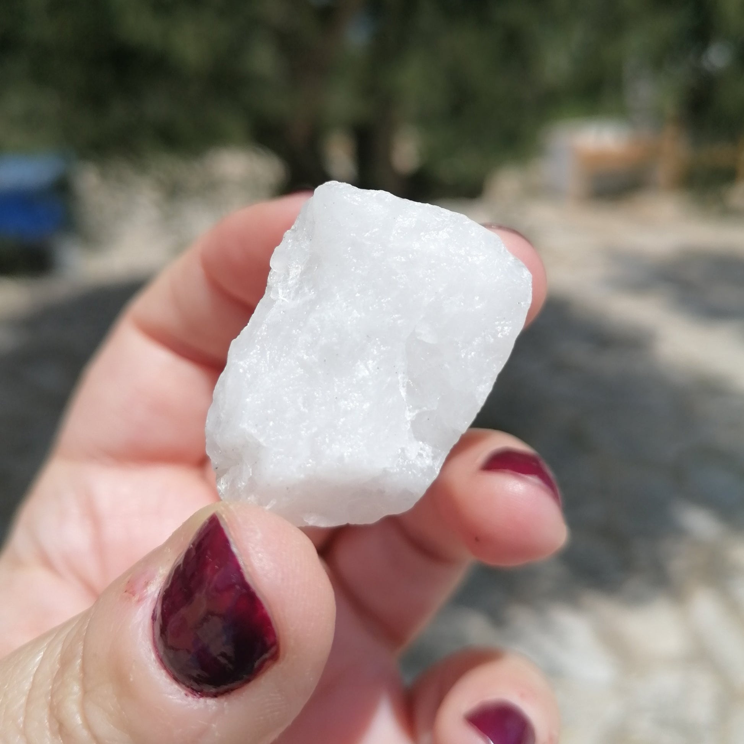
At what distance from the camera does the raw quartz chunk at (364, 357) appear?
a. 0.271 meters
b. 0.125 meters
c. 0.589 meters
b
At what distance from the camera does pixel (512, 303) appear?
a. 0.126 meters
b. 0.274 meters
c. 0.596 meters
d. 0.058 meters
a
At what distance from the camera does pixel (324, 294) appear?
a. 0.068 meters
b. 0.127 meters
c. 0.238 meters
b
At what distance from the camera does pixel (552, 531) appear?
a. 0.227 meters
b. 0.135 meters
b
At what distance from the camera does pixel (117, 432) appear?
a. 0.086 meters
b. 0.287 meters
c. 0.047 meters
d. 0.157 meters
d
